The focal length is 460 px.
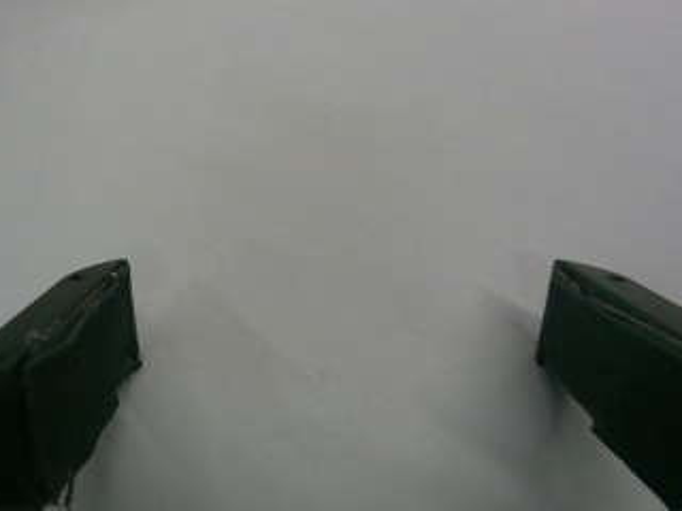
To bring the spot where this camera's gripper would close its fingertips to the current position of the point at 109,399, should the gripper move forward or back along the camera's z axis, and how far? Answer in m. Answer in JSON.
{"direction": "back", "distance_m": 0.039}

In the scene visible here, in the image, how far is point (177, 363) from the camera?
0.322 ft

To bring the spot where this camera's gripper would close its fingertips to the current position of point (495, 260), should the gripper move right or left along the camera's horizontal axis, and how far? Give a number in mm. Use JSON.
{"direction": "right", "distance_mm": 39}

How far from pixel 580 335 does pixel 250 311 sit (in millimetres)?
65

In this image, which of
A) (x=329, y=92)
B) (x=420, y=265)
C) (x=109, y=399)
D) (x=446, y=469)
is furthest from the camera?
(x=329, y=92)

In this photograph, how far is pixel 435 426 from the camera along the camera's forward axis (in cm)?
9.7

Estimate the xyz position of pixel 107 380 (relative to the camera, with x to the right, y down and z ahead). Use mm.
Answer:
(-39, 21, 73)

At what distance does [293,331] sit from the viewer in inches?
4.09

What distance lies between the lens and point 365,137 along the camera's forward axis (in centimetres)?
13.1

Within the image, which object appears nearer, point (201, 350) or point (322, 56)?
point (201, 350)

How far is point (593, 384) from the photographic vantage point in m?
0.078

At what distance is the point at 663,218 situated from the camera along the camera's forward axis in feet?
0.413

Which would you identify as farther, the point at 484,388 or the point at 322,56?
the point at 322,56

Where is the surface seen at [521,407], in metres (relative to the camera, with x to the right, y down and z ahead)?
(0.038, 0.032, 0.101)

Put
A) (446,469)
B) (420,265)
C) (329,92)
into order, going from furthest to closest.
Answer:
(329,92)
(420,265)
(446,469)

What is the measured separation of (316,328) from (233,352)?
0.75 inches

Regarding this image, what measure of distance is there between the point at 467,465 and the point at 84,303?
78 mm

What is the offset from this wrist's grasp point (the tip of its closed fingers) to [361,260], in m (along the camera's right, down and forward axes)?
(0.007, -0.005, 0.000)

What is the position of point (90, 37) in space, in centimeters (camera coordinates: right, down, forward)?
(-8.1, -7.1, 14.3)

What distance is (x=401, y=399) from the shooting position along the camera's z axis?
0.099 m

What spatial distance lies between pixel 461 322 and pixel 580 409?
2.9 centimetres

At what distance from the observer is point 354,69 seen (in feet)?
0.468

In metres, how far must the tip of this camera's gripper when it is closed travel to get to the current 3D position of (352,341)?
0.016

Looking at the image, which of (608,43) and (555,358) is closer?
(555,358)

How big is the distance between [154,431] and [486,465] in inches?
2.65

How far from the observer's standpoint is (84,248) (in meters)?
0.108
